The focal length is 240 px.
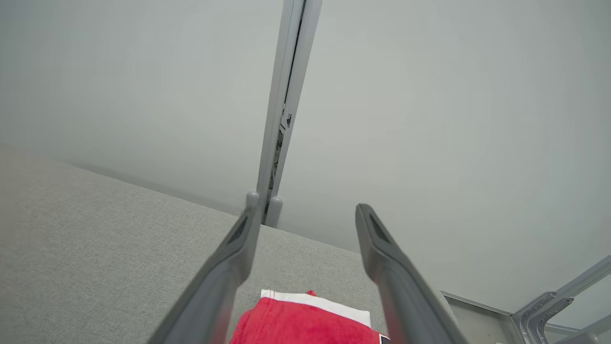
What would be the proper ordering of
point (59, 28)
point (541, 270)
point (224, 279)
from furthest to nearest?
point (541, 270) → point (59, 28) → point (224, 279)

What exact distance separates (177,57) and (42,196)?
39.1 cm

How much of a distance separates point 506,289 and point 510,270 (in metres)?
0.09

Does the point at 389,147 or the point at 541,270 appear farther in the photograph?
the point at 541,270

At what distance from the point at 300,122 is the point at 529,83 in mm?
480

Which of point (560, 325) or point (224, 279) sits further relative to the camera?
point (560, 325)

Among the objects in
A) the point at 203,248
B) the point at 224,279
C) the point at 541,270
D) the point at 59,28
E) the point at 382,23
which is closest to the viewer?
the point at 224,279

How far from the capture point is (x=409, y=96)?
1.665 feet

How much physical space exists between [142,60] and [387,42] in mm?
569

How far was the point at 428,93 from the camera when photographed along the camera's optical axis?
1.630ft

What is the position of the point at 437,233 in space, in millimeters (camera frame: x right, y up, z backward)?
(386, -123, -682)

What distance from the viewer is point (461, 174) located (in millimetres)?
574

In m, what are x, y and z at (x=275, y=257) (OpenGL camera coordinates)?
(-0.051, -0.115, -0.409)

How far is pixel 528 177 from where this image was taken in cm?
54.3

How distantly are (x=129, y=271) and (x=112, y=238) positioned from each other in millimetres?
73

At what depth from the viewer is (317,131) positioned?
1.940ft

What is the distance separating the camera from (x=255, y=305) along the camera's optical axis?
32.3 centimetres

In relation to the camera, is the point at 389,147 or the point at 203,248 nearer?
the point at 203,248

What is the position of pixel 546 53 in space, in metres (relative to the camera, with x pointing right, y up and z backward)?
(0.454, 0.260, -0.415)

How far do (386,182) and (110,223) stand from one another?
59.3cm

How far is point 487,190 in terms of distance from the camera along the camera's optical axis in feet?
1.91

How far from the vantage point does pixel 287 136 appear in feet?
2.02

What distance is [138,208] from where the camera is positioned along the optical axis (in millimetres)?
418
